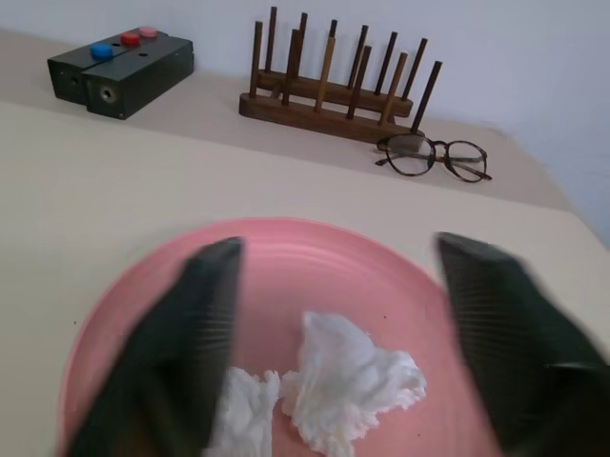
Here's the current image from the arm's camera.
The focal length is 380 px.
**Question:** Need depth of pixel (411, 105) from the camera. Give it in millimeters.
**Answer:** 507 millimeters

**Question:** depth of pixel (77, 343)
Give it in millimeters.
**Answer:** 155 millimeters

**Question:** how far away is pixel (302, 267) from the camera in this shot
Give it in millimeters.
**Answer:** 242 millimeters

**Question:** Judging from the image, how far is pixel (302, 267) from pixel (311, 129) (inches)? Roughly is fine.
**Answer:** 10 inches

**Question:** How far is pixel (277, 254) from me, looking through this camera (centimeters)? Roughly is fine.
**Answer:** 24 centimeters

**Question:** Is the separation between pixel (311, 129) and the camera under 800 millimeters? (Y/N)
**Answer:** Y

